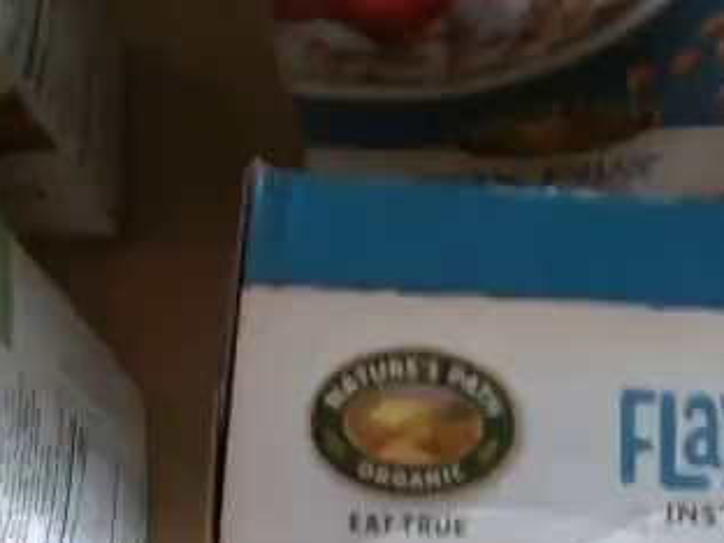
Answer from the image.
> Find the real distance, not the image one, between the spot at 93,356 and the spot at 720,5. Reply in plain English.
6.2 inches or so.
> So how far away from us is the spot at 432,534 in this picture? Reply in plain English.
7.6 inches.
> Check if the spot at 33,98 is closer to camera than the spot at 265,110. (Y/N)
Y.
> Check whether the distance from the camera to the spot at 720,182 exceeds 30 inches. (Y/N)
N.
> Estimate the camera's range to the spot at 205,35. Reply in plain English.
I'd say 17.1 inches.
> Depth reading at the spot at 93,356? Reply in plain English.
The depth is 12.9 inches.
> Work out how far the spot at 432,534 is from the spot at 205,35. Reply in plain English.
About 10.7 inches, straight-line.
